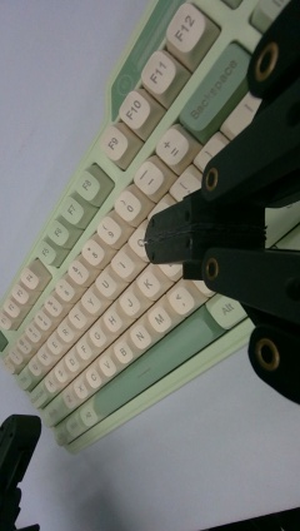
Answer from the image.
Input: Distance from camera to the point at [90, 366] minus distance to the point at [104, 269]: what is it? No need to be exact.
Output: 3cm
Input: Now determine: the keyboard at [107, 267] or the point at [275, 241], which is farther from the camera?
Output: the keyboard at [107, 267]
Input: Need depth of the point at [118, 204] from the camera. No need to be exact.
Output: 15cm
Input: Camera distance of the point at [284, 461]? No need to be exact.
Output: 16cm
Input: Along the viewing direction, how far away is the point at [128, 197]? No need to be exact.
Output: 15cm
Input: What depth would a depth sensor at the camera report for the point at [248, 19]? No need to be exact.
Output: 11cm
